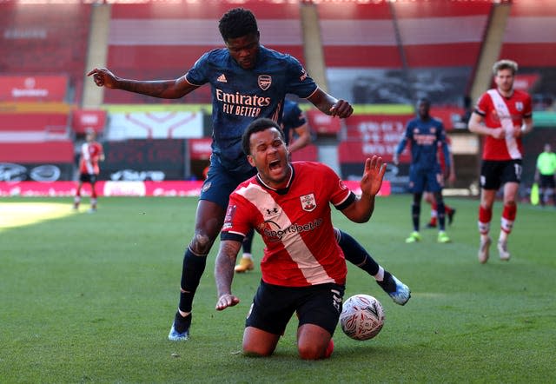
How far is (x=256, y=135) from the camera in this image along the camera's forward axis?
4953mm

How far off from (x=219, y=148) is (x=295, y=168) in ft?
2.89

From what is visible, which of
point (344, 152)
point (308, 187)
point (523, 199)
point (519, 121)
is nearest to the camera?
point (308, 187)

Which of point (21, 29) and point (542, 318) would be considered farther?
point (21, 29)

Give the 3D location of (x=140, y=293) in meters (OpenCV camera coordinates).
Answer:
(-1.25, 0.92, 7.79)

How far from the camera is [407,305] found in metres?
7.01

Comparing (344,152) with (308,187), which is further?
(344,152)

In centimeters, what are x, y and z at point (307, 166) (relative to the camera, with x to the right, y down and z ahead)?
(18, -16, 523)

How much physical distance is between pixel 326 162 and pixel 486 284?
32.7m

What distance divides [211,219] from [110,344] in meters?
1.06

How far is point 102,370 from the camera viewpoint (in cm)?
454

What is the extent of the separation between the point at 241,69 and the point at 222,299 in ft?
6.12

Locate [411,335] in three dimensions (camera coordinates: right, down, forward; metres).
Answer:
(0.88, 0.94, 5.64)

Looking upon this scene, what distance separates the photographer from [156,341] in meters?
5.43

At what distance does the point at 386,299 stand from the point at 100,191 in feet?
96.5

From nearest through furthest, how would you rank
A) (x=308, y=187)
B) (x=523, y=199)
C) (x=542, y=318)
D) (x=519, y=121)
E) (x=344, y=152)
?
1. (x=308, y=187)
2. (x=542, y=318)
3. (x=519, y=121)
4. (x=523, y=199)
5. (x=344, y=152)

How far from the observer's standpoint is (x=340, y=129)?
41562 millimetres

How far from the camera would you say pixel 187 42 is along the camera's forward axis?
44562 millimetres

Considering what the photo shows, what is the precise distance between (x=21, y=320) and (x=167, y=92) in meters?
1.96

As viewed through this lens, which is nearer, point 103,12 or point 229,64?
point 229,64

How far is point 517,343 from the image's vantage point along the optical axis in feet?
17.4

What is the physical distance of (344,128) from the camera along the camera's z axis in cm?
4150

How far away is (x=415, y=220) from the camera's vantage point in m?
14.0
